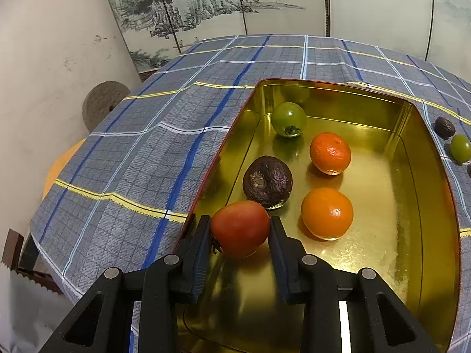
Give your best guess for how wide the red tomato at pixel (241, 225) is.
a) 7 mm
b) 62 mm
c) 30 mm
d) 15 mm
c) 30 mm
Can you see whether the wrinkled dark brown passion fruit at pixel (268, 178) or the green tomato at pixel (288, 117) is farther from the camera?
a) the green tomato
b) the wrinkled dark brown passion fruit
a) the green tomato
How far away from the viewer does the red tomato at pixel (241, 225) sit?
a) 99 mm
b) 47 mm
a) 99 mm
